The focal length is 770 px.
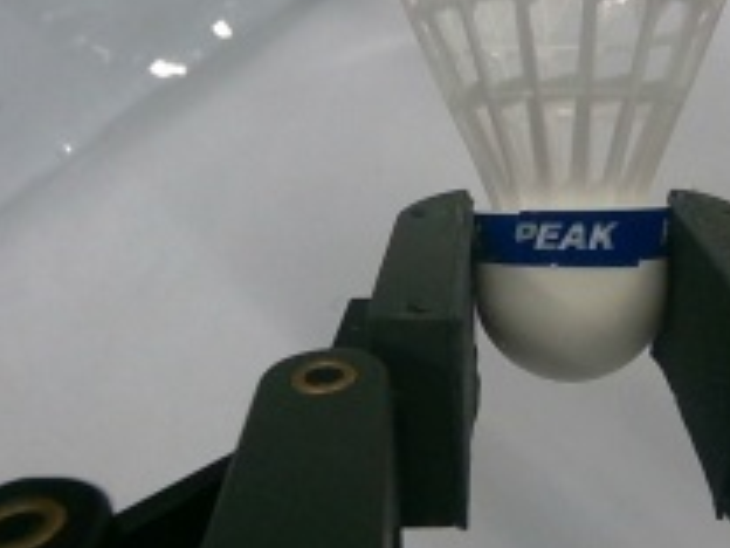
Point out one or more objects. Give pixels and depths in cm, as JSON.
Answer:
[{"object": "shuttlecock", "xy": [570, 64], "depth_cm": 9.3}]

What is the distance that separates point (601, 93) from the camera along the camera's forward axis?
0.306ft

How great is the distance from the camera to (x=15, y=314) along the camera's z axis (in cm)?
23.2

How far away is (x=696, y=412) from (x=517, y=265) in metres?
0.029

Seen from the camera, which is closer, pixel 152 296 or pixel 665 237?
pixel 665 237

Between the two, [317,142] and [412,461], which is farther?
[317,142]

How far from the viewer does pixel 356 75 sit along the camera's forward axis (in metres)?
0.249

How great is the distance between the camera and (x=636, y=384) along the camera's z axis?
18.2 centimetres

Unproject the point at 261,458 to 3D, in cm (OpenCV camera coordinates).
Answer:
(-0.8, 1.5, 6.5)

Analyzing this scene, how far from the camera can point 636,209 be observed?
9.5 cm

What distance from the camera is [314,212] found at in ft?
0.746

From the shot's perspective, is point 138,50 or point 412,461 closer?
point 412,461

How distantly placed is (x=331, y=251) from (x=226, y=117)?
0.063m

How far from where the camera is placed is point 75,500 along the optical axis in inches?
2.59

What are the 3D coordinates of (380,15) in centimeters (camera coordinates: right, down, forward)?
(0.6, -8.7, 26.0)

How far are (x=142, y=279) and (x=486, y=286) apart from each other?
15.0cm

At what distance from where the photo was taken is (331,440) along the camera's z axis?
66mm

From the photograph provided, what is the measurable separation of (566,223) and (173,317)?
0.486 ft
